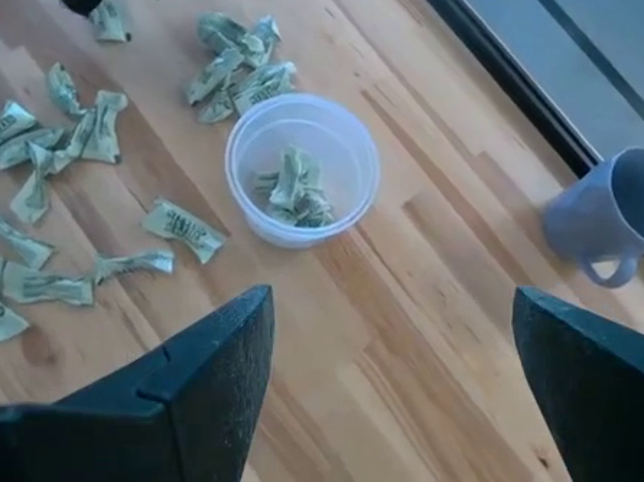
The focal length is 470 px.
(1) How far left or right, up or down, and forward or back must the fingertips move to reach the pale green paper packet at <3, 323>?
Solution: Left: 10.0 in; down: 4.8 in; forward: 7.0 in.
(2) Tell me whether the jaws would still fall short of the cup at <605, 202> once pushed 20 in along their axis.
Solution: No.
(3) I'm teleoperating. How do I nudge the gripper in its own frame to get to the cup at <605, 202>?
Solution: Right: 7.3 in; down: 2.3 in; forward: 10.1 in.
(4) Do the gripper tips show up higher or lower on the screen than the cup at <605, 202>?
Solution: Lower.
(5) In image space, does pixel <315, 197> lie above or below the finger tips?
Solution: Above.
